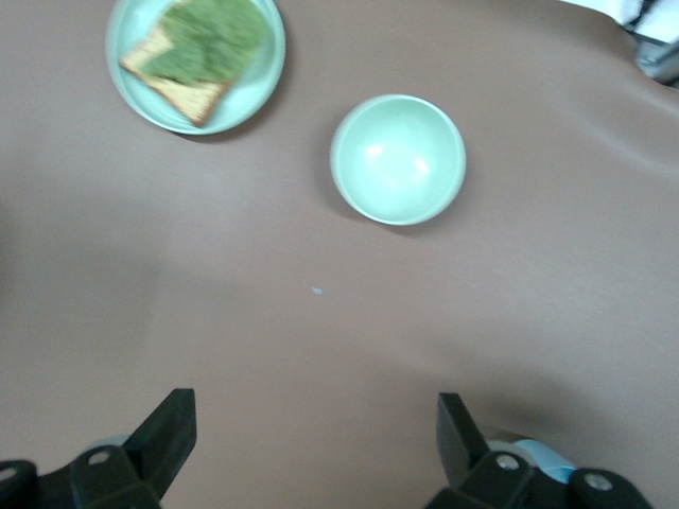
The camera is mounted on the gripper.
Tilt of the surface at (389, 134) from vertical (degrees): 61 deg
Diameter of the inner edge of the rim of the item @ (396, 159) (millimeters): 126 mm
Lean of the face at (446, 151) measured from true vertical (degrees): 29 deg
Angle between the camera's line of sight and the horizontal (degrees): 87 deg
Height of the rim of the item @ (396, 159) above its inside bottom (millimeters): 39 mm
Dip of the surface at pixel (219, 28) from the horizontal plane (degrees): 7 deg
